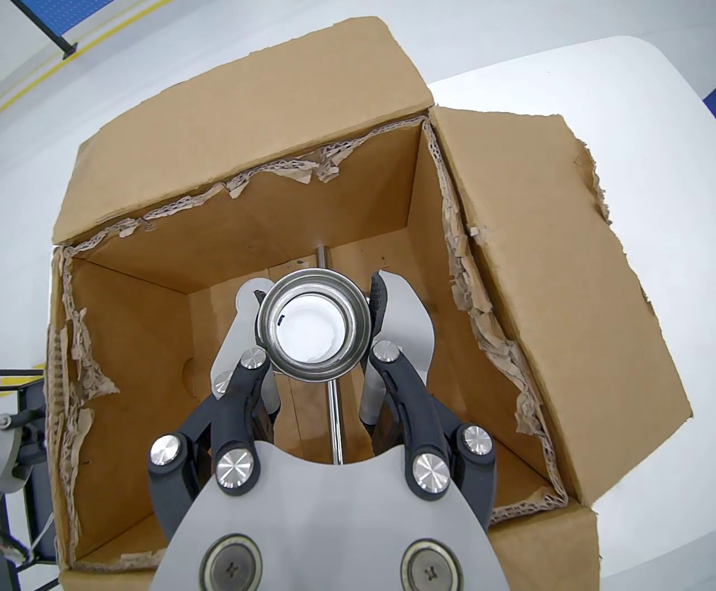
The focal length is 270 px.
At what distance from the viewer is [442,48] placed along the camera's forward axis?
4.015 feet

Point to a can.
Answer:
(312, 329)

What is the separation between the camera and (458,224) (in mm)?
161

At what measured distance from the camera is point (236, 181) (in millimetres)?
194

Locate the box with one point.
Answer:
[253, 246]

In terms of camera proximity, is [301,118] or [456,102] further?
[456,102]

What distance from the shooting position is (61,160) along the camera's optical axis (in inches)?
58.76

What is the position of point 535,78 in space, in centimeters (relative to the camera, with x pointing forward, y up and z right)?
(33.8, 29.4, 26.6)

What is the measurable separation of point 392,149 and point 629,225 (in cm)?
30.6

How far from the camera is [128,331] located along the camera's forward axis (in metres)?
0.245

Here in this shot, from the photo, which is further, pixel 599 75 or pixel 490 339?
pixel 599 75

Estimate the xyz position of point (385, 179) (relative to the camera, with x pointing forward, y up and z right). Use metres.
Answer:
(0.223, 0.093, 0.034)

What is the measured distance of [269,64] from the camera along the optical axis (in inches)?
8.21

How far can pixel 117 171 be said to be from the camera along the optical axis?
0.660 feet

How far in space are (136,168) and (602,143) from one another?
0.504m

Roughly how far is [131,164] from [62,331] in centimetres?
13.6

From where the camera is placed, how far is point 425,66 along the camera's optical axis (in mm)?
1211

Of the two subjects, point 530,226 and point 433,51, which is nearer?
point 530,226

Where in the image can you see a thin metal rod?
(335,414)

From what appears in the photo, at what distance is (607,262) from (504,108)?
0.286m
